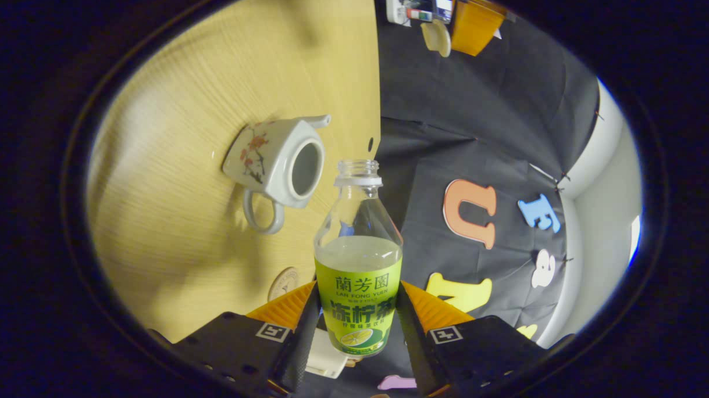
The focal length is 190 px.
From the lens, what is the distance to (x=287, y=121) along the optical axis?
0.114 meters

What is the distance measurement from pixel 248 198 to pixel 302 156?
0.055 meters

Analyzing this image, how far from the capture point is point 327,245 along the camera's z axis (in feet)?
0.344

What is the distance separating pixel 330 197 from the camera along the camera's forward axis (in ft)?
1.242

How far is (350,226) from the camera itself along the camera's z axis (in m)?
0.107

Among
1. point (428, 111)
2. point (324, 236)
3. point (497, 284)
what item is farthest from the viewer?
point (428, 111)

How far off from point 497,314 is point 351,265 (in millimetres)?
849

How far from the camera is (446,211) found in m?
0.674

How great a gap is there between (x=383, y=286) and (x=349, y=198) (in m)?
0.064

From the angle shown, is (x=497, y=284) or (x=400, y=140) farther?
(x=400, y=140)

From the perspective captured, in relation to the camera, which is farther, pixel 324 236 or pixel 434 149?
pixel 434 149

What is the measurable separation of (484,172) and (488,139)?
282 millimetres

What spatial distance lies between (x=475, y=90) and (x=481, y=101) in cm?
7.7

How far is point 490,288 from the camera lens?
509 mm

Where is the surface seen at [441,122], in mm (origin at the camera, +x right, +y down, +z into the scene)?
(474, -481, 863)

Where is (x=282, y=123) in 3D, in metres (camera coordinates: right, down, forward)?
(-0.051, -0.060, 0.113)

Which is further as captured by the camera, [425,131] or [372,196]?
[425,131]

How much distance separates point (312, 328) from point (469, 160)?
99.0 centimetres

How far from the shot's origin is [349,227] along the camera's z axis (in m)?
0.107

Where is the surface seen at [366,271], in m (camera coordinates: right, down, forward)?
(0.006, 0.045, 0.095)

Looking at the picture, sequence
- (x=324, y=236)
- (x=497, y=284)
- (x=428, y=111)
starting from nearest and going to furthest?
(x=324, y=236)
(x=497, y=284)
(x=428, y=111)

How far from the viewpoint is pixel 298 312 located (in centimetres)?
8.5

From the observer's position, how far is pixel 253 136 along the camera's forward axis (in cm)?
11.2
